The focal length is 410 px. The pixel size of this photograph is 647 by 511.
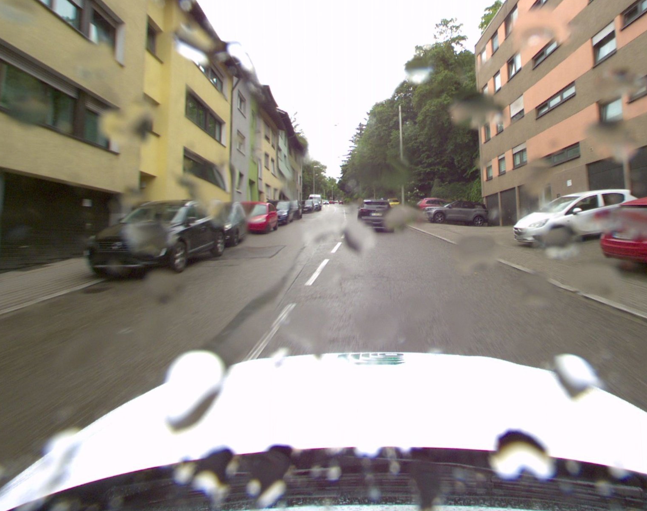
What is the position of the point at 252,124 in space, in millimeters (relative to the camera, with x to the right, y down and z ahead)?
(-5455, -10139, 31755)

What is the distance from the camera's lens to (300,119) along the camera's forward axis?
77.2m

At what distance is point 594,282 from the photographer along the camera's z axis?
23.3ft

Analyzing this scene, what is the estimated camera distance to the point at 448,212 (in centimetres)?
2593

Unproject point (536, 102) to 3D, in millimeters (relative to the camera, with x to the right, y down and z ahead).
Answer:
(11100, -7797, 19531)

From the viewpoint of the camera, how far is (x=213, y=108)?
21.5 m

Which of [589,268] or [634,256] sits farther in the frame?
[589,268]

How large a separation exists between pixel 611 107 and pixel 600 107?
0.41 m

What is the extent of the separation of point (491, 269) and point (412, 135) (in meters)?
31.5

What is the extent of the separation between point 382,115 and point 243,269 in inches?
1800

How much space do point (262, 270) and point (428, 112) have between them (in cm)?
2939

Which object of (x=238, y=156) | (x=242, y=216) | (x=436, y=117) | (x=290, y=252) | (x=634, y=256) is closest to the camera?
(x=634, y=256)

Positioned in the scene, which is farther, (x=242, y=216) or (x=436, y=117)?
(x=436, y=117)

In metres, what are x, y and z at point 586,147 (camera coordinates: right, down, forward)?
(10.97, -4.38, 15.65)

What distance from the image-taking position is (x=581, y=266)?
337 inches

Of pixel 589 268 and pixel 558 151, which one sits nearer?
pixel 589 268

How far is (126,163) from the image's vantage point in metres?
13.5

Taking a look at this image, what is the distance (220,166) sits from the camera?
912 inches

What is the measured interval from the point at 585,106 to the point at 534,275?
38.3 feet

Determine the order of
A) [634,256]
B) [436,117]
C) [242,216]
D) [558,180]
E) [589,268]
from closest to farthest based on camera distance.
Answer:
[634,256]
[589,268]
[242,216]
[558,180]
[436,117]

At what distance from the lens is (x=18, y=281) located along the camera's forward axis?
358 inches

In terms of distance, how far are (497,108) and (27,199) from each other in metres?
24.5

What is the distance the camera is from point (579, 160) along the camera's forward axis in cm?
1620
